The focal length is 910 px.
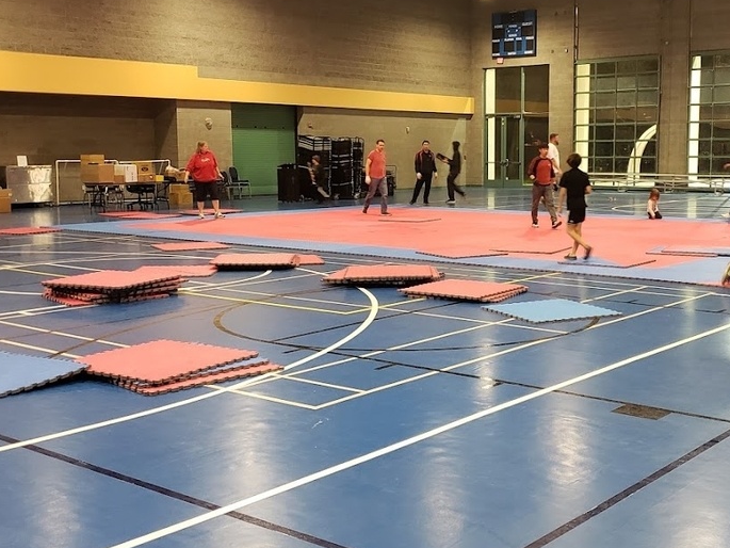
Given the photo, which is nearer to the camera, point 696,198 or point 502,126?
point 696,198

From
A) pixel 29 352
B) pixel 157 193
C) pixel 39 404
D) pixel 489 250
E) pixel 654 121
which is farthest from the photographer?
pixel 654 121

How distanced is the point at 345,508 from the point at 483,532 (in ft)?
2.48

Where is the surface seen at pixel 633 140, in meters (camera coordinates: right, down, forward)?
(10.83, -5.39, 35.79)

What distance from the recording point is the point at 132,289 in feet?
36.9

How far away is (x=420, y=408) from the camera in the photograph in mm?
6459

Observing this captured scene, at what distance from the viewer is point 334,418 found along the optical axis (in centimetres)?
629

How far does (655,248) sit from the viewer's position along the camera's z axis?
15.3 m

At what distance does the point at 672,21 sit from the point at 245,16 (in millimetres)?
16106

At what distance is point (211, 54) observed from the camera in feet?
101

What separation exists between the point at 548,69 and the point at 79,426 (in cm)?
3457

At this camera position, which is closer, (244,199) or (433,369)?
(433,369)

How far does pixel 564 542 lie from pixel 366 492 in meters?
1.16

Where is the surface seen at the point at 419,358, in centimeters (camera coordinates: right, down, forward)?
(48, 74, 797)

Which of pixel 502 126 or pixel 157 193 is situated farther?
pixel 502 126

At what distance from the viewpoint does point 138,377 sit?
7.22 metres

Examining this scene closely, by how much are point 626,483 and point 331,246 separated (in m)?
12.0

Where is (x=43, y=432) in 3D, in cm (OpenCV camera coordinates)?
(-208, 102, 622)

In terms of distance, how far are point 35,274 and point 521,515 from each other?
1081 cm

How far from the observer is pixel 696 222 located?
66.8 ft

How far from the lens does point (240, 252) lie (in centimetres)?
1629

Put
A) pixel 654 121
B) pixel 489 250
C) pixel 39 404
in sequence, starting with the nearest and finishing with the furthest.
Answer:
pixel 39 404
pixel 489 250
pixel 654 121

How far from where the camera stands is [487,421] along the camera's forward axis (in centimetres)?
610
